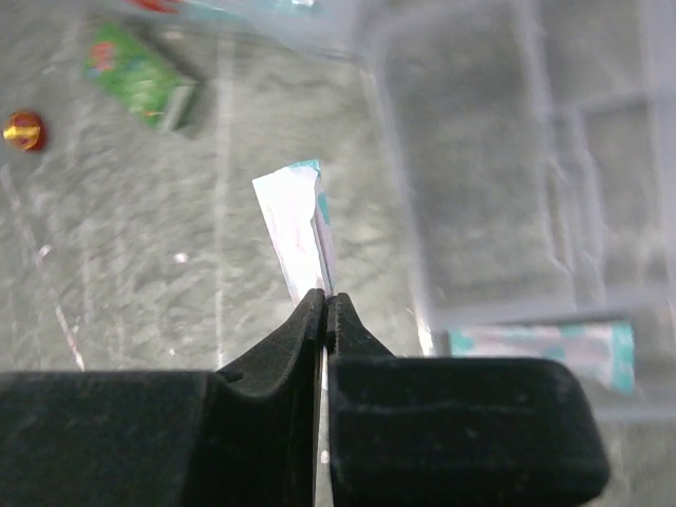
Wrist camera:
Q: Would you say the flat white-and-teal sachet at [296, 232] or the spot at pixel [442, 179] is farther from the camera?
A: spot at pixel [442, 179]
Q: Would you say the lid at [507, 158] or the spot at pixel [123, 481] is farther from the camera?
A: lid at [507, 158]
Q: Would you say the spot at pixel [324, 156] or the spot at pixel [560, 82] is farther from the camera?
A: spot at pixel [324, 156]
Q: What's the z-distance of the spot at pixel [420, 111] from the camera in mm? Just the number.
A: 209
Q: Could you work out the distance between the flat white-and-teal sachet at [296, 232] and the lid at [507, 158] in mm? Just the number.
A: 114
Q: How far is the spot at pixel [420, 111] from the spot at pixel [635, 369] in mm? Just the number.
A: 170
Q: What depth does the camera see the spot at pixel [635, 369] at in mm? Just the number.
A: 208
